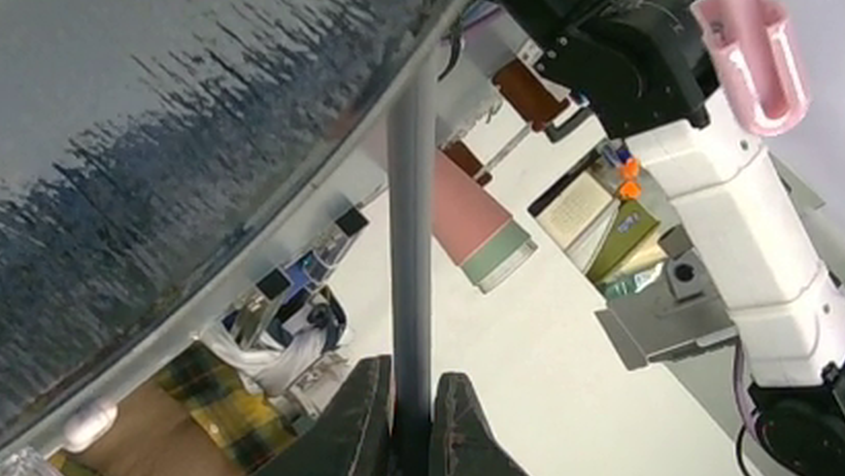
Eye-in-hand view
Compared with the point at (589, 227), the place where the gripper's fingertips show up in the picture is lower.
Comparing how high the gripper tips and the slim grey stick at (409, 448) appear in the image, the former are higher.
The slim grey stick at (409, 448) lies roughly 1 inch from the fingertips.
